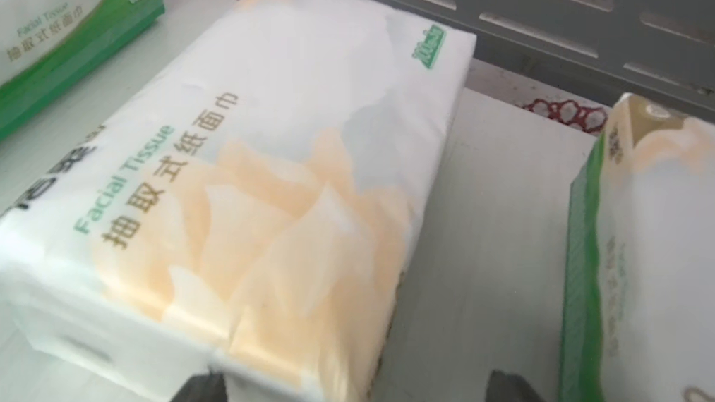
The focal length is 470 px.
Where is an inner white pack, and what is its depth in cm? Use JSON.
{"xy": [212, 242], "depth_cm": 9.7}
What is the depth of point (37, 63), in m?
0.177
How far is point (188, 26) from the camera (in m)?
0.244
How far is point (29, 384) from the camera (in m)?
0.127
